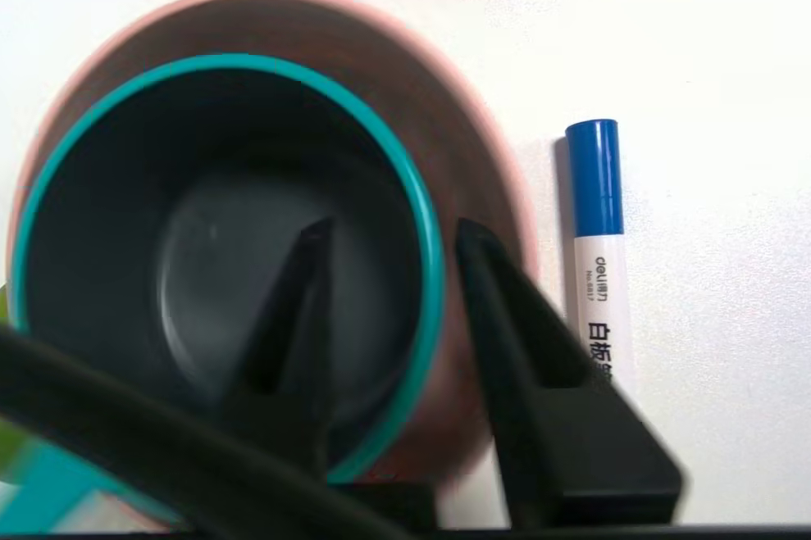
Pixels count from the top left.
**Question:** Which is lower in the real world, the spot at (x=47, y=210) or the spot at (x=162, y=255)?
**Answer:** The spot at (x=162, y=255) is lower.

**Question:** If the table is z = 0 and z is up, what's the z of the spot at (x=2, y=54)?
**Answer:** Its height is 0.0 centimeters.

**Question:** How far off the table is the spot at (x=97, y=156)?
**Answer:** It's 6.2 centimeters up.

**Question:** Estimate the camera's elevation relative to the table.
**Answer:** It's 20.1 centimeters up.

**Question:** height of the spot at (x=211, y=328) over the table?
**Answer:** Its height is 2.2 centimeters.

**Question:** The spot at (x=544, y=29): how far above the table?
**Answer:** It's 0.0 centimeters up.

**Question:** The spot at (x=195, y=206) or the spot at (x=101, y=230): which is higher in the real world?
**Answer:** The spot at (x=101, y=230) is higher.

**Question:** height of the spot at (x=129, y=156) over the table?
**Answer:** Its height is 5.3 centimeters.

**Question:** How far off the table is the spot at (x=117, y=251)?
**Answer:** Its height is 4.4 centimeters.

